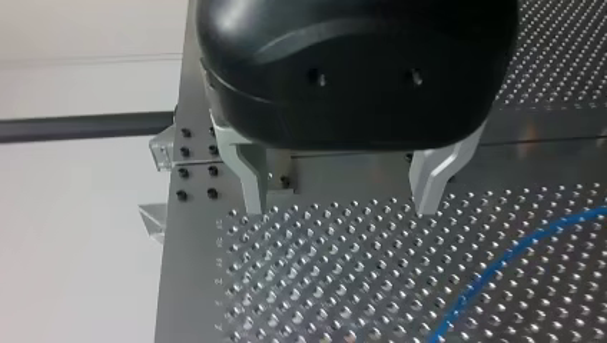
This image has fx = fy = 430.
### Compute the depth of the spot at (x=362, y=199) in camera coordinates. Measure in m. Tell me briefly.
The depth of the spot at (x=362, y=199) is 0.436 meters.

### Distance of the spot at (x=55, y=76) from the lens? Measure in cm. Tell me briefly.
From the lens, the spot at (x=55, y=76) is about 155.3 centimeters away.

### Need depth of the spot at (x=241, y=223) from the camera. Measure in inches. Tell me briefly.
Along the camera's viewing axis, the spot at (x=241, y=223) is 16.3 inches out.

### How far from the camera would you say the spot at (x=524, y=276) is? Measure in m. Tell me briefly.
The camera is separated from the spot at (x=524, y=276) by 0.386 meters.

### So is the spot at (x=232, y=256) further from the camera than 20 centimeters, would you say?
Yes.

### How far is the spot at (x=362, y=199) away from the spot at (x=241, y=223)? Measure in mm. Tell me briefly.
The straight-line distance between the spot at (x=362, y=199) and the spot at (x=241, y=223) is 123 millimeters.

